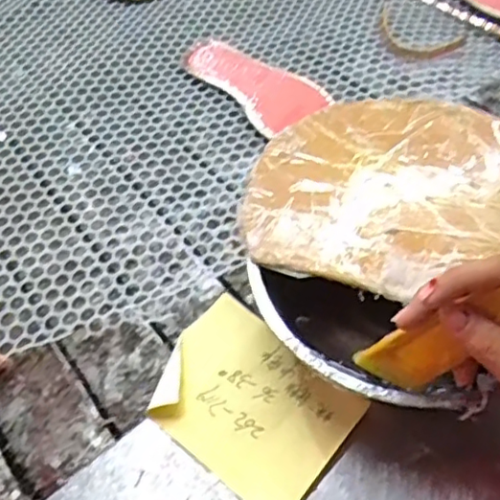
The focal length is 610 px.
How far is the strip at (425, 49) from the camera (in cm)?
69.7
